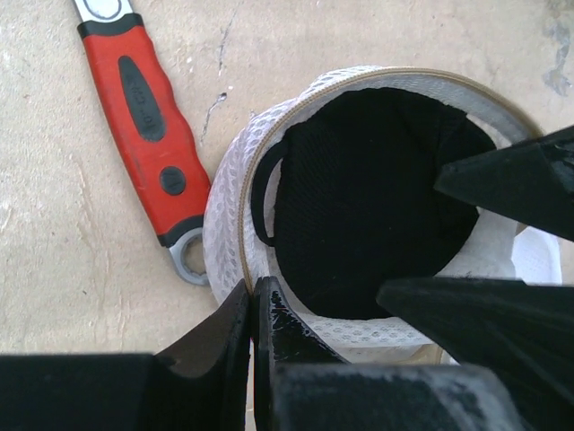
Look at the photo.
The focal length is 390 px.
Would a hand coming straight in from the left edge of the frame pass the red-handled wrench at (145, 117)'s horizontal position before reaching the black bra at (369, 215)'s?
Options: yes | no
yes

To close up the packing gap between the gripper and the black bra at (369, 215), which direction should the black bra at (369, 215) be pushed, as seen from the camera, right or left?
Options: left | right
left

If the image is revealed gradually from the bottom up, which of the red-handled wrench at (145, 117) or the black bra at (369, 215) appears first?
Options: the red-handled wrench | the black bra
the black bra

